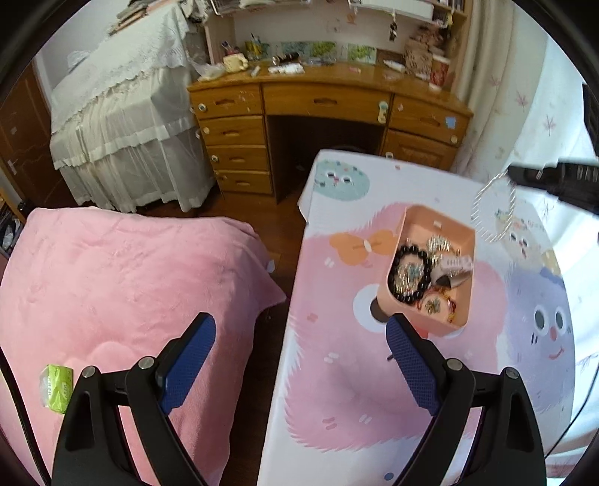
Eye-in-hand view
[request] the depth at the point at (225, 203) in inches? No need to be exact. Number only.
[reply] 51
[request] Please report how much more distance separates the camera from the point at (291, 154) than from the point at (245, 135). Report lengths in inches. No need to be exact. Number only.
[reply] 15
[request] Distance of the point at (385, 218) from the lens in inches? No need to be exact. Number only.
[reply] 15
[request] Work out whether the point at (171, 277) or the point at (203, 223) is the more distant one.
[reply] point at (203, 223)
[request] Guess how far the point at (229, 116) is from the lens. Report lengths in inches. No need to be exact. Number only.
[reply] 33
